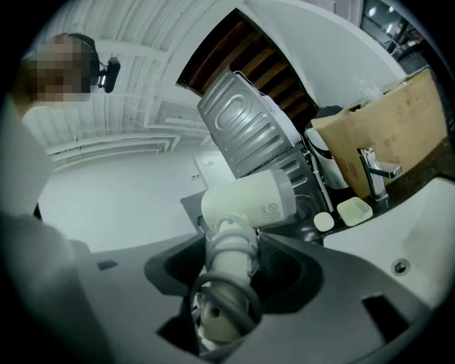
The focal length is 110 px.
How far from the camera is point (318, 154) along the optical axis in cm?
103.7

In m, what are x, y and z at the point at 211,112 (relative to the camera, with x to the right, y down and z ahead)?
(-0.174, -0.596, 0.816)

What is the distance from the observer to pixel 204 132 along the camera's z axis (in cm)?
250.2

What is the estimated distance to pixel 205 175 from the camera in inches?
101.35

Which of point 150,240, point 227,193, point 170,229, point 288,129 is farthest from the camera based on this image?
point 170,229

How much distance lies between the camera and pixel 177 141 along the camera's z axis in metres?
2.003

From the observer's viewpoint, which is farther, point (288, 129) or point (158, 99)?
point (158, 99)

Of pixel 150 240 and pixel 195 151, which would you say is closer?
pixel 150 240

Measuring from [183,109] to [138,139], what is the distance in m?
0.977

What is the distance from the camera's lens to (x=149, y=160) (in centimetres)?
177.2

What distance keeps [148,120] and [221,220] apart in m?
1.935

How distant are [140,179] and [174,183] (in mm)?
635

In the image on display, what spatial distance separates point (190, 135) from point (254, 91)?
2123 mm

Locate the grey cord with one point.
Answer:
[224, 306]

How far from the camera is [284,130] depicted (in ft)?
1.856

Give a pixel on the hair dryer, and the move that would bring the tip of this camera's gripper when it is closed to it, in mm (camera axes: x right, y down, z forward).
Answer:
(249, 202), offset (25, -30, 4)

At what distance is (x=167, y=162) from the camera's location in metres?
2.028

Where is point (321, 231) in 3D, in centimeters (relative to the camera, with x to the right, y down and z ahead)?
(27.7, 15.8, 25.7)

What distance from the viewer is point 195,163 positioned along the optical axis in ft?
8.231
